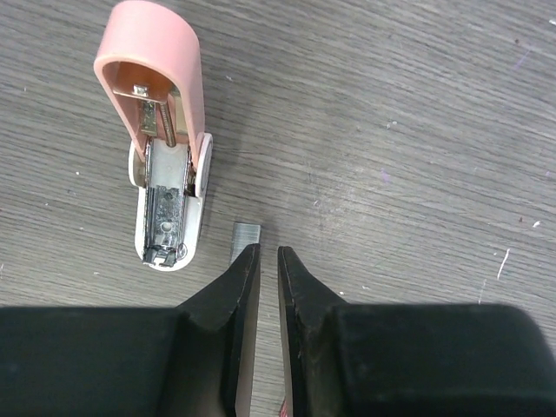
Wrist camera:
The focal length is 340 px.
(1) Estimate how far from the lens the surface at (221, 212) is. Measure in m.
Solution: 0.158 m
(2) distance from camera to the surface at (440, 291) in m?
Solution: 0.179 m
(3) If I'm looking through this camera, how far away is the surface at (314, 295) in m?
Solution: 0.089 m
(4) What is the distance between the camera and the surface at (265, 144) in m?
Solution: 0.150 m
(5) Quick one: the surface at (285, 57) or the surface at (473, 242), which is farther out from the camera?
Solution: The surface at (473, 242)
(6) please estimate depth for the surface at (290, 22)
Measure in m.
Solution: 0.135 m
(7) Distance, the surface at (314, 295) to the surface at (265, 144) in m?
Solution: 0.081 m
